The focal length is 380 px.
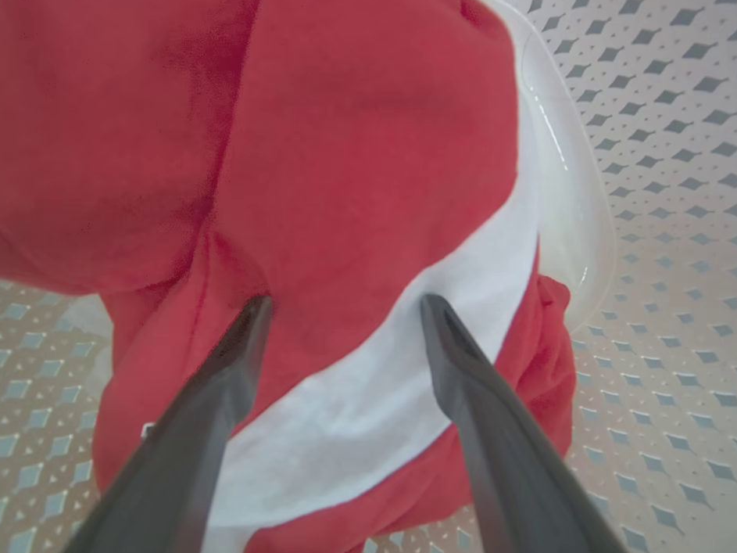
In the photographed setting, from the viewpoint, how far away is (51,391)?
0.432 feet

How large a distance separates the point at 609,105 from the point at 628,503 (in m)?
0.160

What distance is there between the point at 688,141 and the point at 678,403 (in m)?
0.102

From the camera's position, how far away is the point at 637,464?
0.127 m

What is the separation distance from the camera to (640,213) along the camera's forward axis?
6.97 inches

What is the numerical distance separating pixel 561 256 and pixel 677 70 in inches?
3.58

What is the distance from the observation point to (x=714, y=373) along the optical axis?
0.442 feet

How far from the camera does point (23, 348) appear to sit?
0.421 feet

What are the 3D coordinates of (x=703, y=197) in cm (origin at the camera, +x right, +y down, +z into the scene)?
(13.4, -3.2, 15.4)

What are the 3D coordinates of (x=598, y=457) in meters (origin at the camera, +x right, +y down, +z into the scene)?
(0.084, 0.066, 0.136)

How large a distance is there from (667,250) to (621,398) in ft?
0.227

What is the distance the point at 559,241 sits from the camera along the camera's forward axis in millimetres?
206

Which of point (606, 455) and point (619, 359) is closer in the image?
point (606, 455)

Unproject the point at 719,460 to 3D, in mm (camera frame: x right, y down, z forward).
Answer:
(110, 58, 116)

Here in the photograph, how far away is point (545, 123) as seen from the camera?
0.196 metres

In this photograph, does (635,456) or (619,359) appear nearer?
(635,456)

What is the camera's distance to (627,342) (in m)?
0.162

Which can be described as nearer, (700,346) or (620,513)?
(620,513)

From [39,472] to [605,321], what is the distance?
23.0 cm

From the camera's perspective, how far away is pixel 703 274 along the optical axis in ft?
0.505
